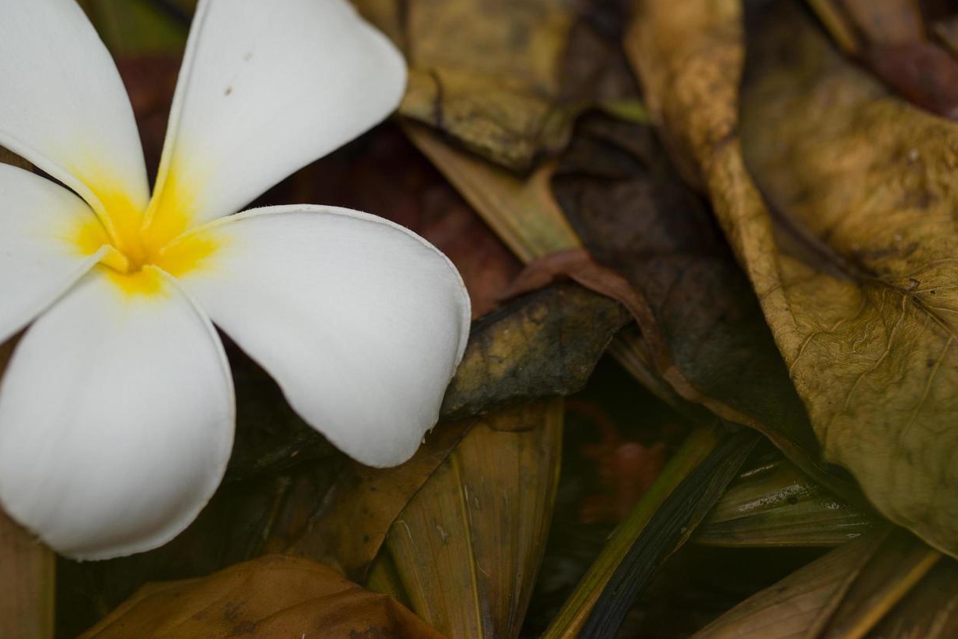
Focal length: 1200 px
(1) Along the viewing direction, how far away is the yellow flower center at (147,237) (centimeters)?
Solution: I'd estimate 13.1 cm.
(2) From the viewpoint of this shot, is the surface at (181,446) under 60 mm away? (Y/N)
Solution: N
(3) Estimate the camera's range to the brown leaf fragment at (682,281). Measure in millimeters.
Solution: Maybe 150 mm.
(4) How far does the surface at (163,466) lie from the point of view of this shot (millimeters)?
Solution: Maybe 116 mm.
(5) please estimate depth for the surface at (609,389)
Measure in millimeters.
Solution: It's roughly 149 mm from the lens.
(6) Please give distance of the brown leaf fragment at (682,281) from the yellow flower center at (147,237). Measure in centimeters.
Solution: Around 6.6 cm.
